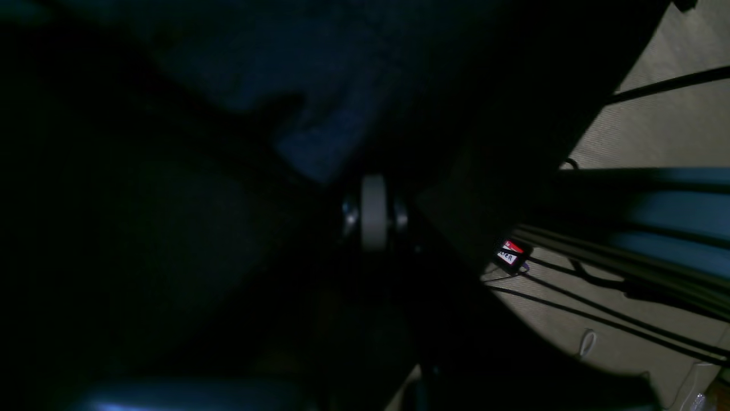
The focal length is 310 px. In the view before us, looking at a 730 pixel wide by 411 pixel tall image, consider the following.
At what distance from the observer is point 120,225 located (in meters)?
0.119

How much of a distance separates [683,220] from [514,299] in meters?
0.941

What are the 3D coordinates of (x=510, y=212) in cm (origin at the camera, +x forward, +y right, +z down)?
(13.7, 6.2, 0.1)

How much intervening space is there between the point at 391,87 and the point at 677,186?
0.169 metres

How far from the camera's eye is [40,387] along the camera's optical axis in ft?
0.409

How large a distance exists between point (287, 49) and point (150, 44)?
4.8cm

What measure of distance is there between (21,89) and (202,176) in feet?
0.231

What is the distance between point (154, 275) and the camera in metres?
0.122

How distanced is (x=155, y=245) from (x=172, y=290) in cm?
1.9

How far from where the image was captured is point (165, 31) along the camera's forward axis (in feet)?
0.368

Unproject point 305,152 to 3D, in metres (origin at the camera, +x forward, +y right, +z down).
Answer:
(0.124, -0.026, -0.023)

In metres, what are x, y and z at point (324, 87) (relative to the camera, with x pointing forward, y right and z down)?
(0.122, -0.019, -0.048)

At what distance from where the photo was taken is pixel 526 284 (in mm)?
993

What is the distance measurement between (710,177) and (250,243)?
227mm

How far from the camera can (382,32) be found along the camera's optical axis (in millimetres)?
123

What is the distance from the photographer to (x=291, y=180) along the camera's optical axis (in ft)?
0.397

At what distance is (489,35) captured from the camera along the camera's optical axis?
12.7 centimetres

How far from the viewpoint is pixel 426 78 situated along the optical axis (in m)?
0.127
